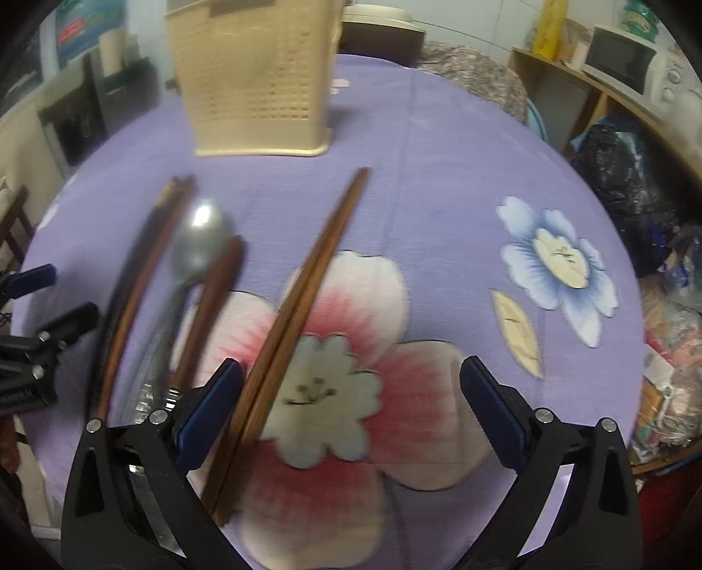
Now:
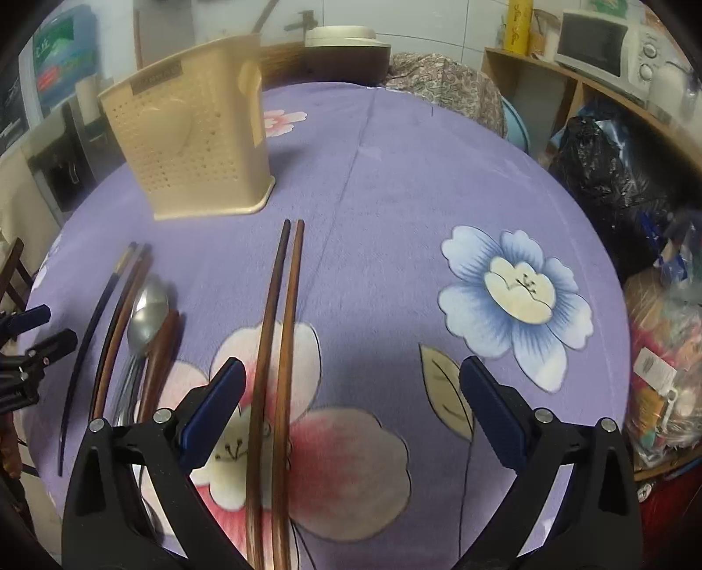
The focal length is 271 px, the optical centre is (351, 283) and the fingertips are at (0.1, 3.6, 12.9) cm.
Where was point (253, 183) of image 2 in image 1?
[318, 128]
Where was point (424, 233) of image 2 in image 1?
[480, 197]
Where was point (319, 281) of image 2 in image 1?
[396, 222]
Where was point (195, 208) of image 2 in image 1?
[249, 145]
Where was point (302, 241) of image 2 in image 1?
[373, 187]
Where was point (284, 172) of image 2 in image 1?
[339, 127]
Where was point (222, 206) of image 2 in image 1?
[280, 146]
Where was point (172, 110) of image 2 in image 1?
[252, 38]
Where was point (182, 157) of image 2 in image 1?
[250, 89]
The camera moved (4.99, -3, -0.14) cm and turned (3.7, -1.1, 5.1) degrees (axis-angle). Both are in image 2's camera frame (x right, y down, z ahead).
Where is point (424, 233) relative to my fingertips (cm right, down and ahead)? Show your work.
Match in image 1: (480, 197)
Lens distortion: too large to triangulate
Estimated depth ≈ 20.6 cm
Right of the camera ≈ 5.7 cm
Down from the camera ≈ -3.9 cm
Offset = (right, down, depth) - fingertips = (5.7, -3.9, 20.6) - (0.1, 3.6, 12.9) = (5.6, -7.5, 7.7) cm
Between the fingers? no
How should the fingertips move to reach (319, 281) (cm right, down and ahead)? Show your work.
Match in image 1: (396, 222)
Lens distortion: small
Without the rotation = (396, 222) rotated by (-3.7, 1.1, -5.1) degrees = (396, 236)
Disparity in x = 396 - 319 = 77 px
Pixels from centre = 396 - 351 = 45 px
Depth = (focal length × move right - pixels from centre × move ahead) / disparity = (271 × 4.99 - 45 × (-0.14)) / 77 = (1352.29 - (-6.3)) / 77 = 1358.59 / 77 = 17.6 cm
Right of the camera = (x - centre x) × depth / focal length = (319 - 351) × 17.6 / 271 = -2.1 cm
Down from the camera = (y - centre y) × depth / focal length = (281 - 283) × 17.6 / 271 = -0.1 cm
Offset = (right, down, depth) - fingertips = (-2.1, -0.1, 17.6) - (0.1, 3.6, 12.9) = (-2.2, -3.7, 4.7) cm
Between the fingers? no
